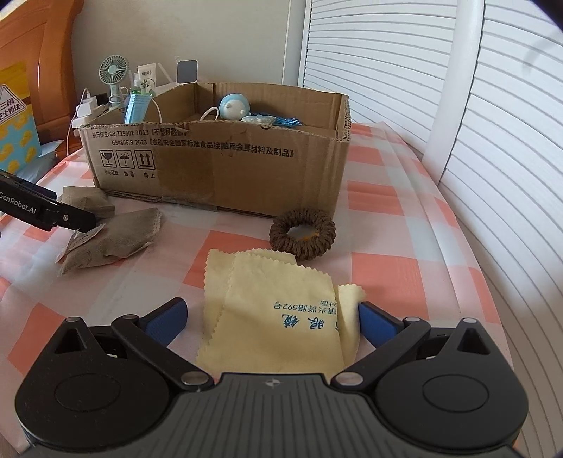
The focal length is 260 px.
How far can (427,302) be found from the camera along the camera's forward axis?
0.520 feet

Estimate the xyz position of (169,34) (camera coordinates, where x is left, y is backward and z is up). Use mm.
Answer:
(377, -670, 758)

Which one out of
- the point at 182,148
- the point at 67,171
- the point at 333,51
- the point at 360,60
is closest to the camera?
the point at 182,148

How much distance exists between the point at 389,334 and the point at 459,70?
37.6cm

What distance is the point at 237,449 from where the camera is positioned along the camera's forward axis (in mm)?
36

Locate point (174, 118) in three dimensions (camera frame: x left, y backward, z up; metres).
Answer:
(0.152, -0.352, 0.193)

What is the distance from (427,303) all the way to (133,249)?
219 millimetres

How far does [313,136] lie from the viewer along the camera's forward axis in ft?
0.539

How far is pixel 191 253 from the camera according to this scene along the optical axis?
0.188 m

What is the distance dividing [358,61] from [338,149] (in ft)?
1.825

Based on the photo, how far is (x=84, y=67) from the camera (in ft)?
2.067

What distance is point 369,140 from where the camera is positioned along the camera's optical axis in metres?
0.378

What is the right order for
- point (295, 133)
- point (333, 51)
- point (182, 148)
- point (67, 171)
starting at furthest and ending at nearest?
point (333, 51) > point (67, 171) > point (182, 148) > point (295, 133)

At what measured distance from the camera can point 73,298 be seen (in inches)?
5.77

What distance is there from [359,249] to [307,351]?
0.103 m

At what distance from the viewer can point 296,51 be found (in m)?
0.813

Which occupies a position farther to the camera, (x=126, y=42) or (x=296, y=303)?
(x=126, y=42)

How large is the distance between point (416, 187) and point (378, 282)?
17.3 centimetres

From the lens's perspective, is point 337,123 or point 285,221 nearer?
point 285,221

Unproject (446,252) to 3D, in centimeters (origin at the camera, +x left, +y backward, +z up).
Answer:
(-15.3, -19.6, -0.8)

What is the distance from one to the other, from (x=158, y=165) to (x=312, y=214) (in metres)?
0.136

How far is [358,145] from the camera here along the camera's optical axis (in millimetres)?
355

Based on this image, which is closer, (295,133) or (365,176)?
(295,133)
